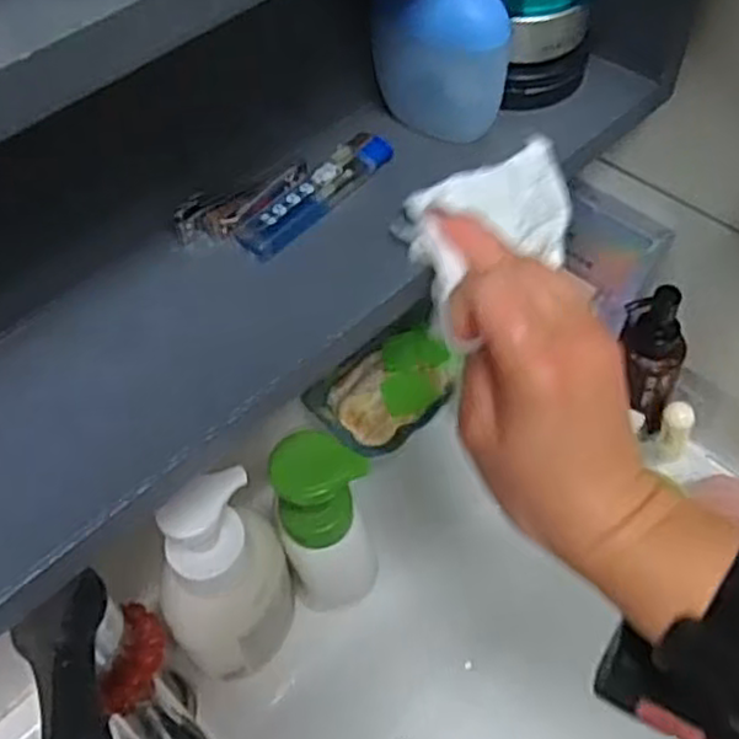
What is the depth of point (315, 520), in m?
0.487
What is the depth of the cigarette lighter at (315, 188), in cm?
37.6
